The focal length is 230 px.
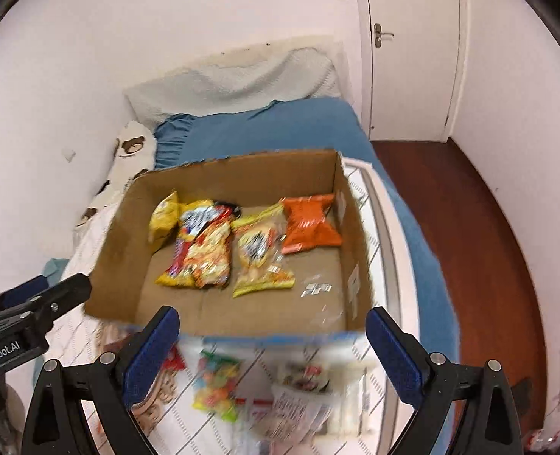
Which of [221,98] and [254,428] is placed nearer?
[254,428]

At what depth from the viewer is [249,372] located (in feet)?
0.83

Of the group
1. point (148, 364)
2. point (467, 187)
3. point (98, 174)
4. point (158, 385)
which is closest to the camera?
point (148, 364)

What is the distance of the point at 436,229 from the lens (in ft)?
4.03

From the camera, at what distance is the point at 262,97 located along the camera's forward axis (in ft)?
4.66

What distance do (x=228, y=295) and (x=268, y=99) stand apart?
1.48 m

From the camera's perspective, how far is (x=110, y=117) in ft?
3.82

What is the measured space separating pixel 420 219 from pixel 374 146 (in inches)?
32.05

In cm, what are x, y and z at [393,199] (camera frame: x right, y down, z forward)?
(22.3, -5.8, 41.8)

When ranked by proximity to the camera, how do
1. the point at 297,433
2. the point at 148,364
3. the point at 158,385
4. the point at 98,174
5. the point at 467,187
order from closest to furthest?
1. the point at 148,364
2. the point at 297,433
3. the point at 158,385
4. the point at 98,174
5. the point at 467,187

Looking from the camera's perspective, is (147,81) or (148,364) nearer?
(148,364)

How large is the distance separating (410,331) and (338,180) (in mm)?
228

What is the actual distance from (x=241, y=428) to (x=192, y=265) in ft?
0.77

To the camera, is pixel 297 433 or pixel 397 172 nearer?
pixel 297 433

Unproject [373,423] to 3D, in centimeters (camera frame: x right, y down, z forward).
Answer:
(12.4, 24.7, 20.2)

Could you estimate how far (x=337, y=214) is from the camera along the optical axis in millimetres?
334

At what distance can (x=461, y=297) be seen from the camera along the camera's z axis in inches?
37.19

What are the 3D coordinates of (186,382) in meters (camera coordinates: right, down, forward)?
(-0.129, 0.215, 0.254)

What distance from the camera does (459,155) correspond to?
1625 millimetres

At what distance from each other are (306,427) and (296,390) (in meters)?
0.06

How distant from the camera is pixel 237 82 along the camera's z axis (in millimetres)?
1326

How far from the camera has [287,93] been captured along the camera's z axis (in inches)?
55.08
